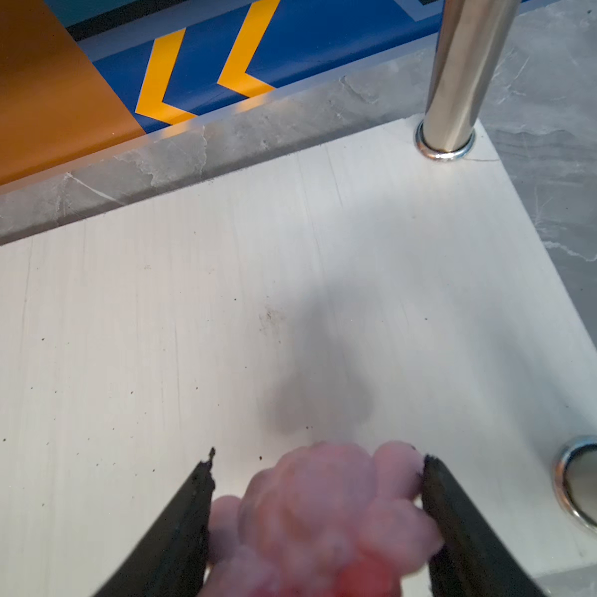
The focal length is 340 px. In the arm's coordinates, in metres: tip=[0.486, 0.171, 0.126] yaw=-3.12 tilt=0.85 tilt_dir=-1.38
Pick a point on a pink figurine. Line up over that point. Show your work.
Pink figurine: pixel (315, 516)
Where the gripper would land: (311, 480)
Gap right in the image ≈ 0.005 m
Gap up in the image ≈ -0.004 m
Image right, in the arm's axes = (cos(yaw), sin(yaw)) = (cos(-3.12), sin(-3.12)) = (-1.000, -0.022)
Image up, in the arm's axes = (-sin(yaw), cos(yaw)) = (0.022, -1.000)
Move = gap right × image right + gap up × image up = 0.005 × (-1.000, -0.022) + (-0.004) × (0.022, -1.000) = (-0.005, 0.004) m
Goal = tip + move = (0.486, 0.171) + (-0.005, 0.004) = (0.481, 0.175) m
Length of the move = √((-0.005)² + 0.004²) = 0.006 m
Lined up already (within 0.02 m)? 0.006 < 0.02, so yes
